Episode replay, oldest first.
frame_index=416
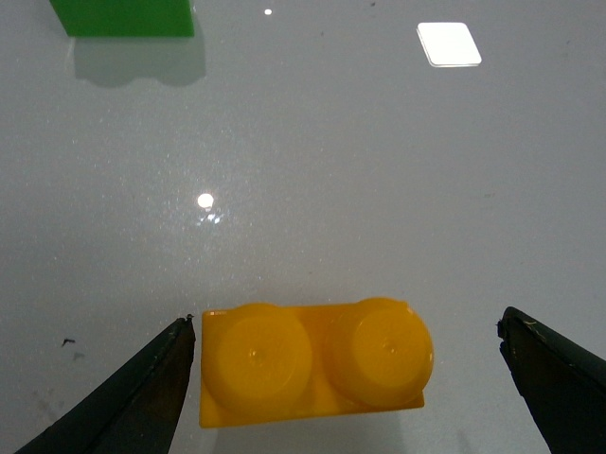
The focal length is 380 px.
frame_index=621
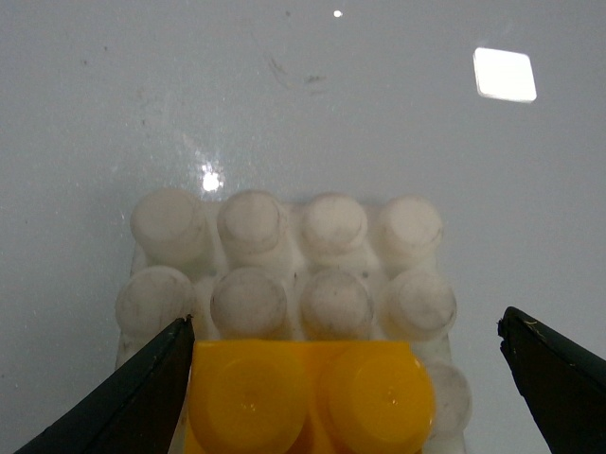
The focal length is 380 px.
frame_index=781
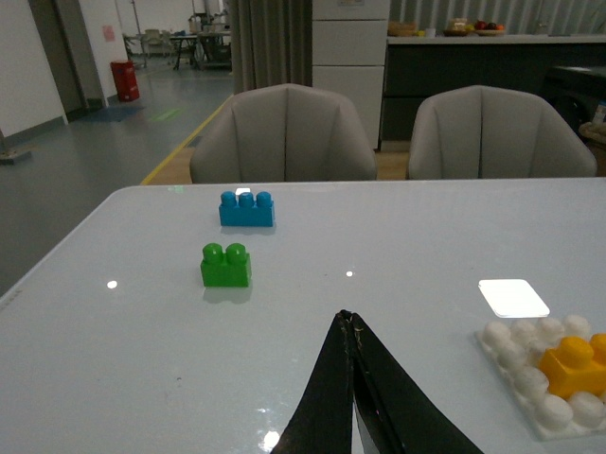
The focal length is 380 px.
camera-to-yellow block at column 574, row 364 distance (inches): 13
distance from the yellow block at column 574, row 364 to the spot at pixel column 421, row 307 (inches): 7
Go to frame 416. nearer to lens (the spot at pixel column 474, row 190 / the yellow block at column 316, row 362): yellow block at column 316, row 362
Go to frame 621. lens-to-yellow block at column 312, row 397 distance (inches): 4
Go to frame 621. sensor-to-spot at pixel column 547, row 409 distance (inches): 3
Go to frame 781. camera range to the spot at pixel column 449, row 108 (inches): 40
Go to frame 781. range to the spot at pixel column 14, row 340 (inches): 18
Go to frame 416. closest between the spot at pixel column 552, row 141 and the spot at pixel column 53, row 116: spot at pixel column 53, row 116
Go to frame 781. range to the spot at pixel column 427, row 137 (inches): 39
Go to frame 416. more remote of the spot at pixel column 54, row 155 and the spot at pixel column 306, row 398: spot at pixel column 54, row 155
